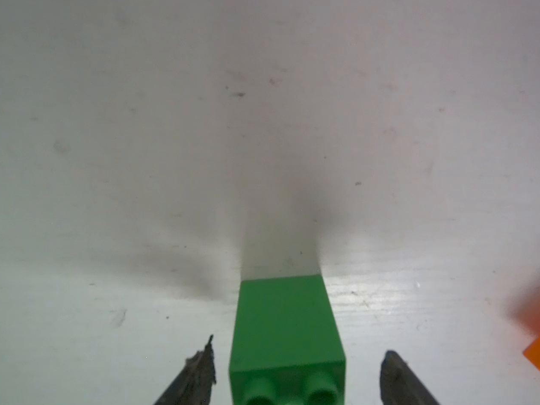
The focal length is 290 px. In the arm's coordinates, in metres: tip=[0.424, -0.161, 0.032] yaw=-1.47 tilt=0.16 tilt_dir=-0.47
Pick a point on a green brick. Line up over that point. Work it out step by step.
Green brick: pixel (282, 324)
Going straight down, the gripper lands at: (297, 366)
Error right in the picture ≈ -0.004 m
Error up in the picture ≈ 0.017 m
Picture right, in the arm's axes = (cos(yaw), sin(yaw)) = (cos(-1.47), sin(-1.47)) = (0.101, -0.995)
Picture up, in the arm's axes = (-sin(yaw), cos(yaw)) = (0.995, 0.101)
Move = error right × picture right + error up × picture up = -0.004 × (0.101, -0.995) + 0.017 × (0.995, 0.101) = (0.017, 0.006) m
New position = tip + move = (0.424, -0.161) + (0.017, 0.006) = (0.441, -0.155) m
Length of the move = √(0.017² + 0.006²) = 0.018 m
Already lined up (within 0.02 m)? 0.018 < 0.02, so yes
